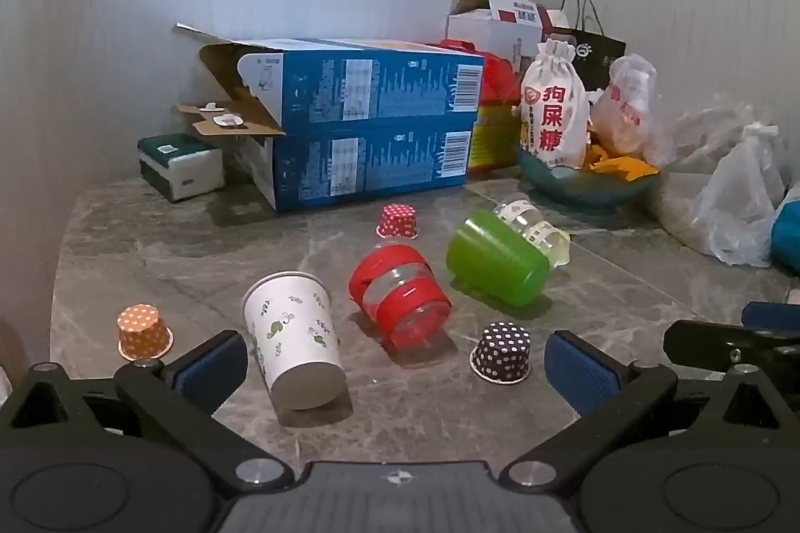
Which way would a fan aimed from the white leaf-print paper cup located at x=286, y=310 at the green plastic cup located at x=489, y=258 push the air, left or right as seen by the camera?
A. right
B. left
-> A
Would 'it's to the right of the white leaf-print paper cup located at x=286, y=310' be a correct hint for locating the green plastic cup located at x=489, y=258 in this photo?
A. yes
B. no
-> A
